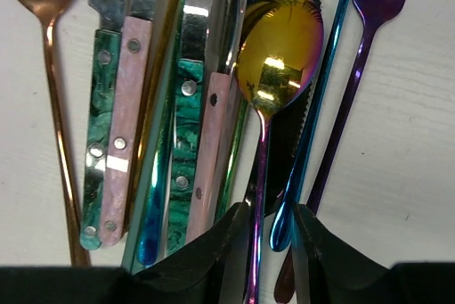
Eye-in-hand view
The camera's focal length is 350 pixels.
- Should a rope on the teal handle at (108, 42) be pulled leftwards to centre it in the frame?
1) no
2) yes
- 1
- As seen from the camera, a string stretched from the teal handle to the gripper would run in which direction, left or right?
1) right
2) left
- 1
